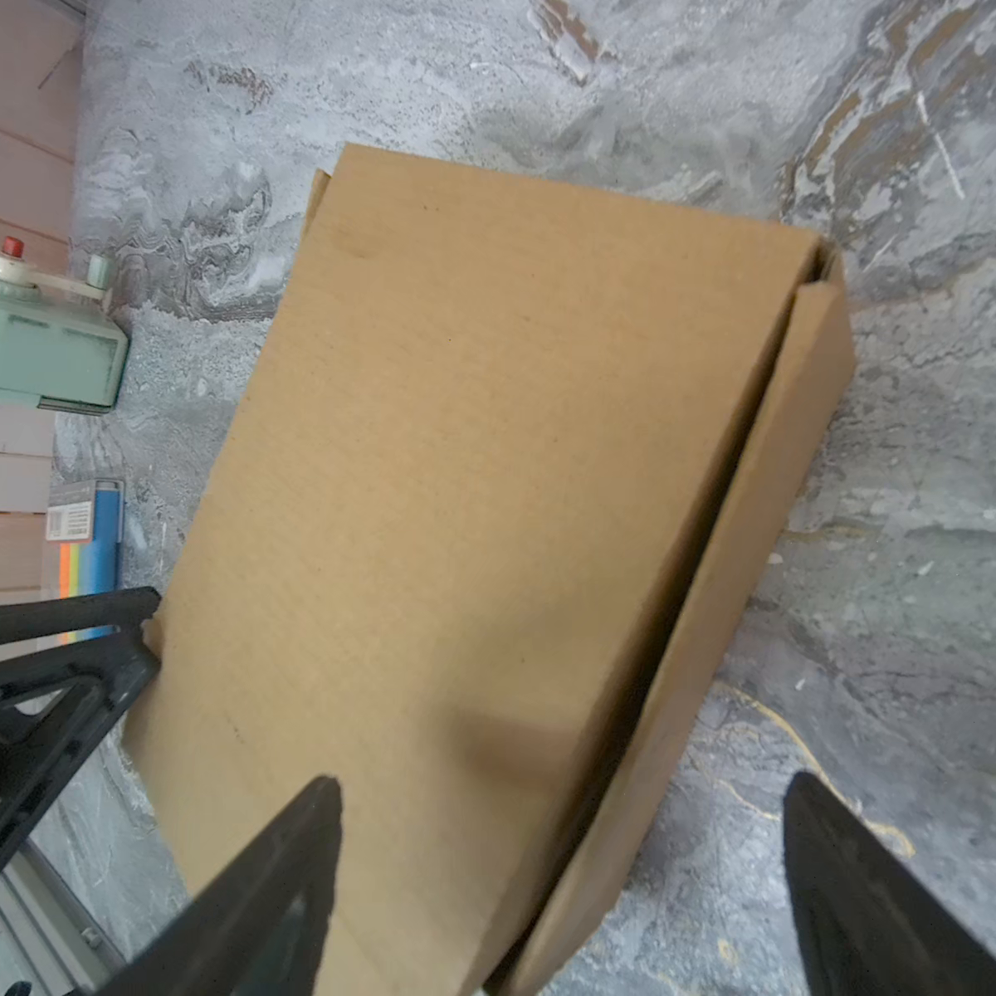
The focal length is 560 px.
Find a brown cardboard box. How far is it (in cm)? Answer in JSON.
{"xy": [551, 378], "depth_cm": 11.3}
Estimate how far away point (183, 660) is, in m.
0.170
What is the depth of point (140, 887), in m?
0.331
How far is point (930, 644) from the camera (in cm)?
12.2
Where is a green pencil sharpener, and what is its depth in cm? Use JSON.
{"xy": [14, 347], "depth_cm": 34.0}
